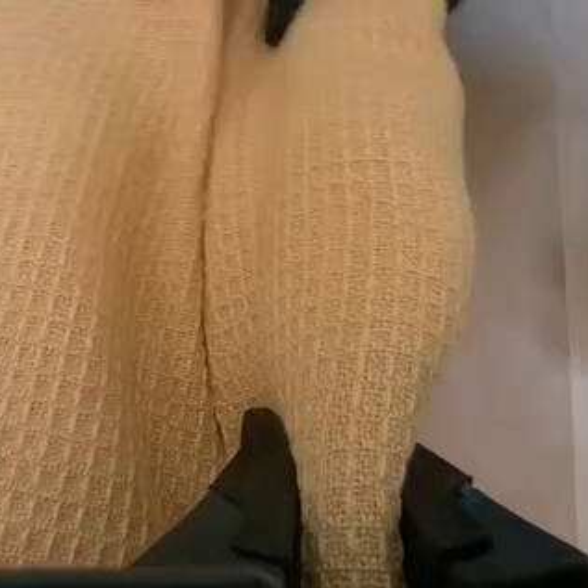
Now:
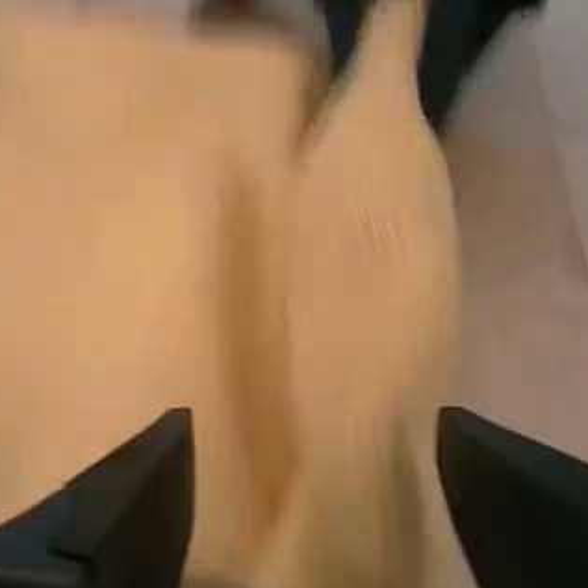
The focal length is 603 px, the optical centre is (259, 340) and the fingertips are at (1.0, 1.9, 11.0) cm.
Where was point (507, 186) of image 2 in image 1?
[497, 161]
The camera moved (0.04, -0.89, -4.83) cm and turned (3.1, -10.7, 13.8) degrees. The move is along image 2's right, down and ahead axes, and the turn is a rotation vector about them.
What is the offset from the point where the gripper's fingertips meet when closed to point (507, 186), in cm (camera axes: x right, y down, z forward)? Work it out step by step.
In image 1: (497, 161)
Lens distortion: small
Corrected for the turn = (497, 161) rotated by (-3.1, 10.7, -13.8) degrees = (581, 112)
Parallax in x = 581 - 507 = 74 px
Pixels from centre = 581 - 259 = 322 px
Depth = (focal length * move right - pixels from centre * move ahead) / parallax = (603 * 0.04 - 322 * (-4.83)) / 74 = (24.12 - (-1555.26)) / 74 = 1579.38 / 74 = 21.3 cm
Right of the camera = (x - centre x) * depth / focal length = (507 - 259) * 21.3 / 603 = 8.8 cm
Down from the camera = (y - centre y) * depth / focal length = (186 - 340) * 21.3 / 603 = -5.4 cm
Offset = (right, down, depth) - fingertips = (8.8, -5.4, 21.3) - (1.0, 1.9, 11.0) = (7.8, -7.3, 10.3) cm
Between the fingers? no
